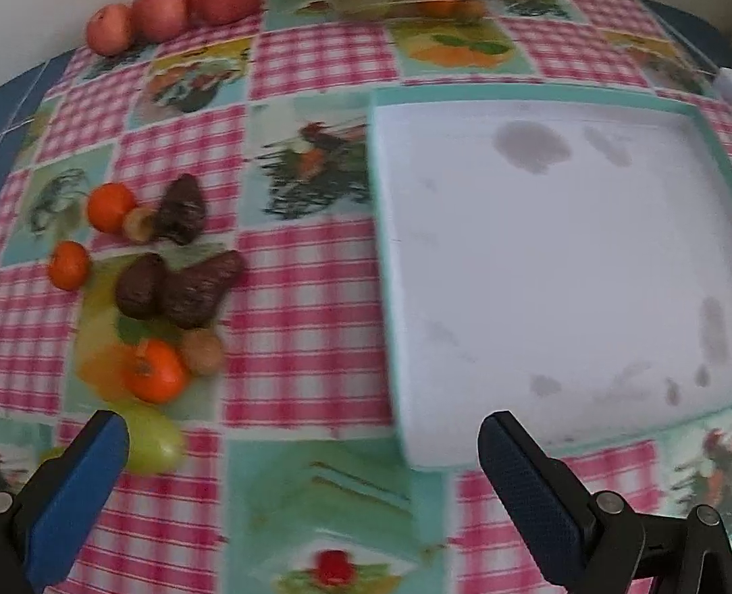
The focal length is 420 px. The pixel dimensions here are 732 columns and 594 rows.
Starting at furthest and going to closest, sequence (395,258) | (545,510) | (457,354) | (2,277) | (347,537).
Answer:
(2,277), (395,258), (457,354), (347,537), (545,510)

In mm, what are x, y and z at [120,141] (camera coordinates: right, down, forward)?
(-215, -142, 305)

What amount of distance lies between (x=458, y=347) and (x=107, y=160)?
1.054ft

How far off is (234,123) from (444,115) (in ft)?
0.531

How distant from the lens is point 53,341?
0.234 m

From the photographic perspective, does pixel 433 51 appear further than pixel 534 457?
Yes

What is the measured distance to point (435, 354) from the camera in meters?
0.216

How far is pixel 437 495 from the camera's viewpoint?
0.621 ft

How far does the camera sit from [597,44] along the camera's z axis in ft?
1.048

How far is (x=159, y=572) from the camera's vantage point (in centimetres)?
17.0

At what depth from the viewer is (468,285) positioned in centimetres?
23.0

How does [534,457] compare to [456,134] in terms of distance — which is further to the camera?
[456,134]

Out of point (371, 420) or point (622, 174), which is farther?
point (622, 174)

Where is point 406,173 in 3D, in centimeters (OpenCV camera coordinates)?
(2.8, -8.0, 26.2)

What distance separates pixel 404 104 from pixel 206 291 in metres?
0.182

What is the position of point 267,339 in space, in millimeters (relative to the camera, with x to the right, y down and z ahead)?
(-55, 24, 227)

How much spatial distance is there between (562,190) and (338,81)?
0.625ft

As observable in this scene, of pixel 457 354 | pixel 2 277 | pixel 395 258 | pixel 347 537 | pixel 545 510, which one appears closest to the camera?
pixel 545 510

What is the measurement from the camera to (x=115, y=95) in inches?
13.15

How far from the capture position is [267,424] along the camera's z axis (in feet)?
0.683

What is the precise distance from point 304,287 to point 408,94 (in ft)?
0.492

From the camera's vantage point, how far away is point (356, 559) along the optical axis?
0.176 m

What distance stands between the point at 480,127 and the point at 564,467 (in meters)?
0.255
